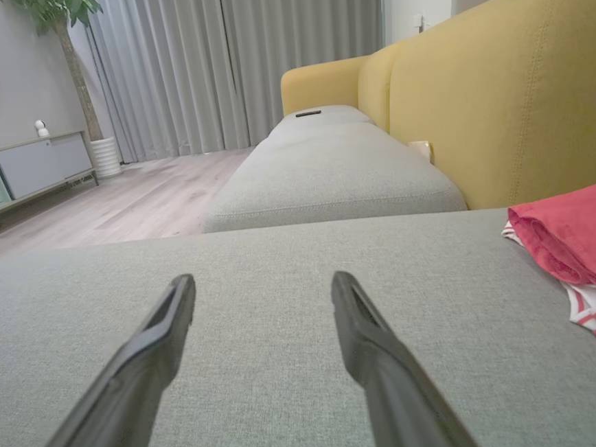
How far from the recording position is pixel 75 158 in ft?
8.907

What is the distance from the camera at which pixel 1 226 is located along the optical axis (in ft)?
6.814

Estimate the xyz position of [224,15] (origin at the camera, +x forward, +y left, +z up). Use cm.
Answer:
(352.3, 74.8, 210.2)

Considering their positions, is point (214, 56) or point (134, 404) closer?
point (134, 404)

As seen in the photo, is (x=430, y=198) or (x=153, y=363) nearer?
(x=153, y=363)

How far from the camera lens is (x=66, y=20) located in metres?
2.944

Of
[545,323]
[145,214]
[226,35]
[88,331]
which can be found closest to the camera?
[545,323]

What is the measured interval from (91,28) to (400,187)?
4.257 m

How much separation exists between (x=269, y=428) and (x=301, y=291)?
13.4cm

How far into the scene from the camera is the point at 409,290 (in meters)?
0.295

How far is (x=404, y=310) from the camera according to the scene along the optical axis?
0.272 meters

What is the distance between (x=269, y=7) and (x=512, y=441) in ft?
13.185

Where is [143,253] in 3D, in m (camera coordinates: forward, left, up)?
(0.449, 0.217, -0.040)

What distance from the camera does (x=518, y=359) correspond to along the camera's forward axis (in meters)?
0.222

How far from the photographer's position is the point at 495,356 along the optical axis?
22.5cm

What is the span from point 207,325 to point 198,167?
304.4cm

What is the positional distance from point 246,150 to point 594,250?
3.640m

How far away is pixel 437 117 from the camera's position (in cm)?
94.7

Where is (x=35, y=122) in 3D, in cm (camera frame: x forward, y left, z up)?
(273.9, 227.5, 89.0)

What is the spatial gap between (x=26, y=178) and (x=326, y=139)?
2.212 meters

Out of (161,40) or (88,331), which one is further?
(161,40)

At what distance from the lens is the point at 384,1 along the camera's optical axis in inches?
130.19

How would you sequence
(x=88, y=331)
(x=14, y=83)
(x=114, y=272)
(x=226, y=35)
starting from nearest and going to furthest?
1. (x=88, y=331)
2. (x=114, y=272)
3. (x=14, y=83)
4. (x=226, y=35)
